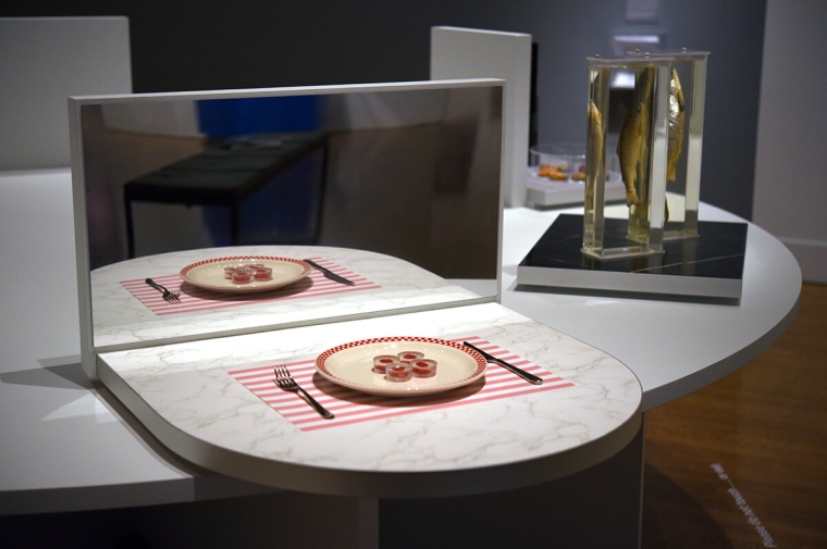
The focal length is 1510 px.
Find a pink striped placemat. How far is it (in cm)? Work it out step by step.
Position in the image: (390, 404)
Edges: (239, 382), (569, 382)
Size in pixels = 569 - 239 = 330 px
Physical size ≈ 49.0 cm
Distance from the camera = focal length × physical size / size in pixels = 1510 × 49.0 / 330 = 224.2 cm
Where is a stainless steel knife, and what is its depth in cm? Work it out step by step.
Position in the image: (507, 365)
Edges: (463, 342), (542, 384)
Size in pixels = √((542 - 463)² + (384 - 342)²) = 89 px
Physical size ≈ 13.7 cm
Distance from the camera = focal length × physical size / size in pixels = 1510 × 13.7 / 89 = 232.4 cm
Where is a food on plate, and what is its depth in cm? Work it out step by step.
Position in the image: (404, 365)
Edges: (373, 365), (435, 366)
Size in pixels = √((435 - 373)² + (366 - 365)²) = 62 px
Physical size ≈ 9.4 cm
Distance from the camera = focal length × physical size / size in pixels = 1510 × 9.4 / 62 = 228.9 cm
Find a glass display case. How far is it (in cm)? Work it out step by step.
Position in the image: (645, 148)
Edges: (632, 254), (656, 54)
Size in pixels = √((656 - 632)² + (254 - 54)²) = 201 px
Physical size ≈ 40.7 cm
Distance from the camera = focal length × physical size / size in pixels = 1510 × 40.7 / 201 = 305.8 cm
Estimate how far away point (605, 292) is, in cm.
295.0
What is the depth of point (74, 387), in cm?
240.8
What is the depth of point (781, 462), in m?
3.989
